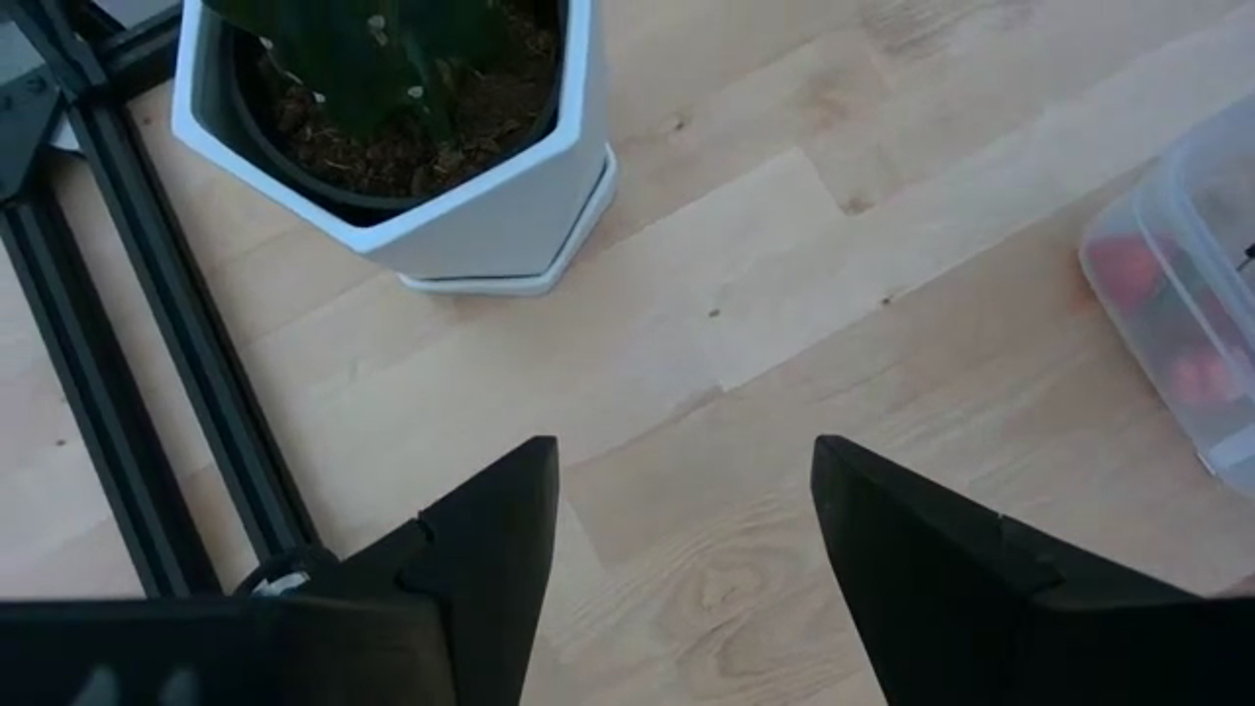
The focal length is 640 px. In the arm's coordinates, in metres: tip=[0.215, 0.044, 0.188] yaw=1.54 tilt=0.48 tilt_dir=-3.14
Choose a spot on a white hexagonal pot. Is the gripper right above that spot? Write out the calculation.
White hexagonal pot: pixel (491, 242)
Spot straight below the gripper: (662, 452)
Offset right in the picture ≈ -0.065 m
Offset up in the picture ≈ 0.080 m
Picture right, in the arm's axes = (cos(yaw), sin(yaw)) = (cos(1.54), sin(1.54)) = (0.031, 1.000)
Picture up, in the arm's axes = (-sin(yaw), cos(yaw)) = (-1.000, 0.031)
Move = offset right · picture right + offset up · picture up = -0.065 · (0.031, 1.000) + 0.080 · (-1.000, 0.031) = (-0.082, -0.063) m
Target = tip + move = (0.215, 0.044) + (-0.082, -0.063) = (0.133, -0.019) m
Length of the move = √((-0.082)² + (-0.063)²) = 0.103 m
Lined up (within 0.02 m)? 0.103 ≥ 0.02, so no
